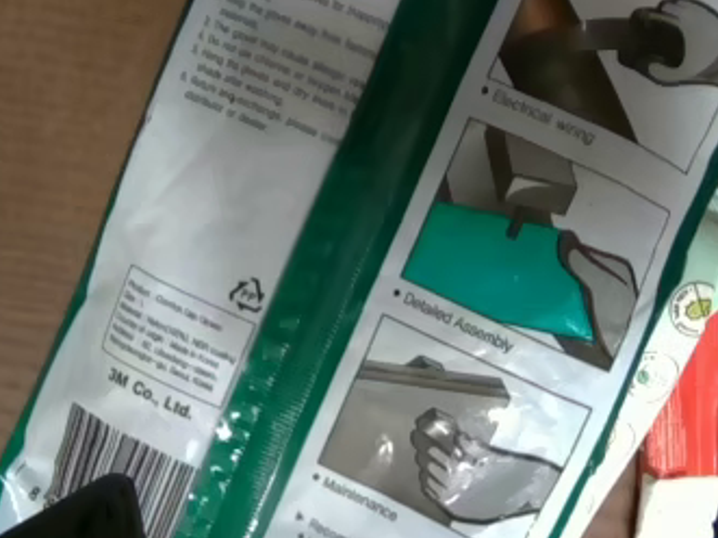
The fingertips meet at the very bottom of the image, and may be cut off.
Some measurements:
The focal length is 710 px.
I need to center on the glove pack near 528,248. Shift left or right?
That's right.
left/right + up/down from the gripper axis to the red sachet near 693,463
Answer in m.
It's 0.072 metres to the right and 0.057 metres down.
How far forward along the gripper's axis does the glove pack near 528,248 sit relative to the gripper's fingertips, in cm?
6.5 centimetres.
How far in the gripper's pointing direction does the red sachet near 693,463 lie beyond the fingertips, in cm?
About 7.5 centimetres along the axis.
